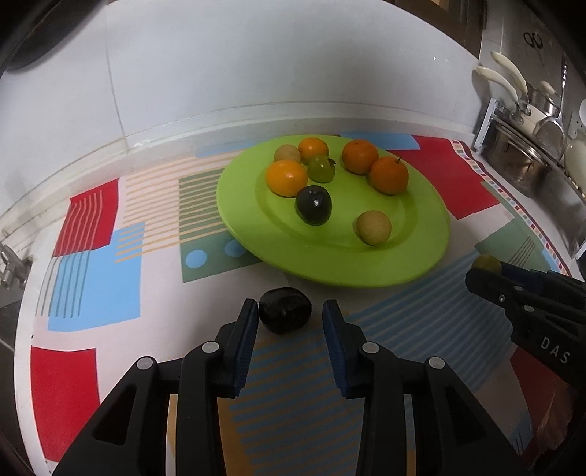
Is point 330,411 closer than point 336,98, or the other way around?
point 330,411

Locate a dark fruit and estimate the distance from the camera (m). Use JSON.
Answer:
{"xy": [313, 205], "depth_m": 0.161}

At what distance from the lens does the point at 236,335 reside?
88mm

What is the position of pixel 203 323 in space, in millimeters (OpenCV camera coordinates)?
(-53, 46, 125)

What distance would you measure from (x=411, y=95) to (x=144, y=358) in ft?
1.48

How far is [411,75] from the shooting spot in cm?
24.3

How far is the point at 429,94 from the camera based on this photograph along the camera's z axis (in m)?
0.28

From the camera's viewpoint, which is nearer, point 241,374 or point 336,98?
point 241,374

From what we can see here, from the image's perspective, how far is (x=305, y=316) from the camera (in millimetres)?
115

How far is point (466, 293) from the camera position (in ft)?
0.46

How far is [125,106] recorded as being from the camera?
0.16m

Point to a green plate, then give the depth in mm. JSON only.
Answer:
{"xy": [421, 256], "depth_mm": 145}

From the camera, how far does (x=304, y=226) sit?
0.17 metres

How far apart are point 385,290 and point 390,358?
0.08 m

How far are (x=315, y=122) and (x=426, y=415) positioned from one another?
0.998ft

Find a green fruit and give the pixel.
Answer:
[485, 263]

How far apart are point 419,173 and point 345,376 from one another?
0.24 metres

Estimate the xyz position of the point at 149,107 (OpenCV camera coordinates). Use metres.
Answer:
(-0.158, -0.158, 0.178)

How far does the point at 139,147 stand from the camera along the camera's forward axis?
0.20 m

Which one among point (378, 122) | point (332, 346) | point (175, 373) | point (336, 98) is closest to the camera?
point (175, 373)
